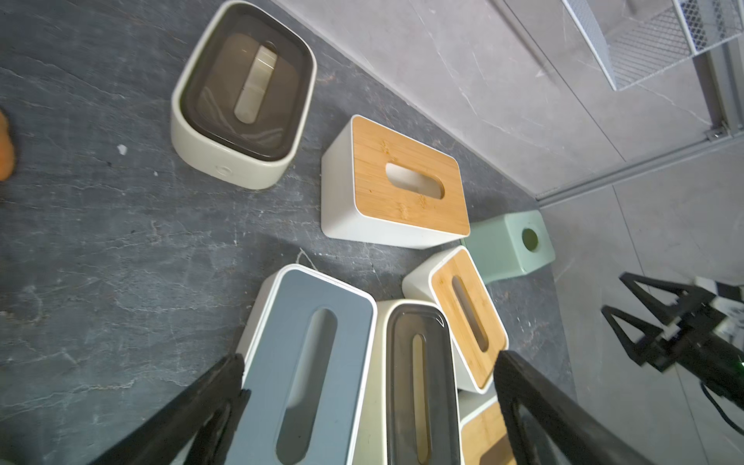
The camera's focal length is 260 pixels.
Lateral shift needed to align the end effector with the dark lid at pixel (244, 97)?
left 13.7 cm

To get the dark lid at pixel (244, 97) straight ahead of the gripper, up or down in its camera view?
up

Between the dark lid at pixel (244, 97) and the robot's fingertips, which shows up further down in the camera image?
the robot's fingertips

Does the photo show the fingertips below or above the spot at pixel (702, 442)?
above

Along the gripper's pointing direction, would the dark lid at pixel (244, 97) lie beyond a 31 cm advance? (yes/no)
no

